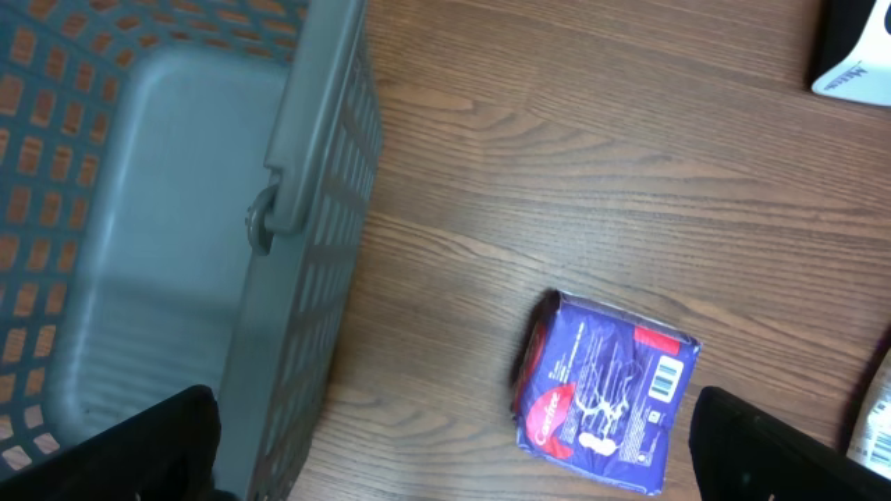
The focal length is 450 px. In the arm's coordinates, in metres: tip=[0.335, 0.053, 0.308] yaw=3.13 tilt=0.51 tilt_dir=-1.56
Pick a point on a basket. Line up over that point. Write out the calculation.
Basket: pixel (171, 95)
Where the gripper would land: (450, 307)
Offset right in the image ≈ -0.261 m
Offset up in the image ≈ 0.193 m
Image right, in the arm's axes = (cos(yaw), sin(yaw)) = (cos(3.13), sin(3.13)) = (-1.000, 0.012)
Image up, in the arm's axes = (-sin(yaw), cos(yaw)) = (-0.012, -1.000)
Move = offset right × image right + offset up × image up = -0.261 × (-1.000, 0.012) + 0.193 × (-0.012, -1.000) = (0.259, -0.196) m
Target = tip + move = (0.335, 0.053) + (0.259, -0.196) = (0.594, -0.143) m
Length of the move = √(0.259² + (-0.196)²) = 0.325 m
Lined up to begin with (within 0.02 m)? 0.325 ≥ 0.02, so no
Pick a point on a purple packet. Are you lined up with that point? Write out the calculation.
Purple packet: pixel (610, 362)
Where the gripper would land: (450, 307)
Offset right in the image ≈ 0.124 m
Offset up in the image ≈ -0.037 m
Image right, in the arm's axes = (cos(yaw), sin(yaw)) = (cos(3.13), sin(3.13)) = (-1.000, 0.012)
Image up, in the arm's axes = (-sin(yaw), cos(yaw)) = (-0.012, -1.000)
Move = offset right × image right + offset up × image up = 0.124 × (-1.000, 0.012) + (-0.037) × (-0.012, -1.000) = (-0.124, 0.038) m
Target = tip + move = (0.335, 0.053) + (-0.124, 0.038) = (0.211, 0.091) m
Length of the move = √((-0.124)² + 0.038²) = 0.130 m
Lined up (within 0.02 m)? 0.130 ≥ 0.02, so no
